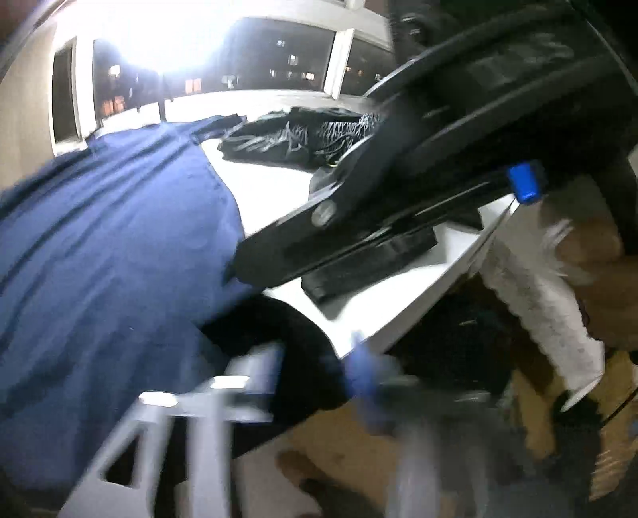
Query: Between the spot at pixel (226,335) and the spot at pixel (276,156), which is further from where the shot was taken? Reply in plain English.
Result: Of the two, the spot at pixel (276,156) and the spot at pixel (226,335), the farther is the spot at pixel (276,156).
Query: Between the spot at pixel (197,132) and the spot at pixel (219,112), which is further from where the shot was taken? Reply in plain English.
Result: Of the two, the spot at pixel (219,112) and the spot at pixel (197,132), the farther is the spot at pixel (219,112).
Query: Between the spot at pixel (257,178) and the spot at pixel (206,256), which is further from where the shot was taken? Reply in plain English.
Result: Of the two, the spot at pixel (206,256) and the spot at pixel (257,178), the farther is the spot at pixel (257,178).
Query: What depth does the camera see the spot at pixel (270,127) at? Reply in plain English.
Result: In camera coordinates, the spot at pixel (270,127) has a depth of 0.301 meters.
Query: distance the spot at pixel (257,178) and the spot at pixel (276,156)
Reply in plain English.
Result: Taking depth into account, the spot at pixel (257,178) and the spot at pixel (276,156) are 0.045 meters apart.
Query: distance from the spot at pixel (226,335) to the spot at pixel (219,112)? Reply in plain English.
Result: Going straight from the spot at pixel (226,335) to the spot at pixel (219,112) covers 0.617 meters.
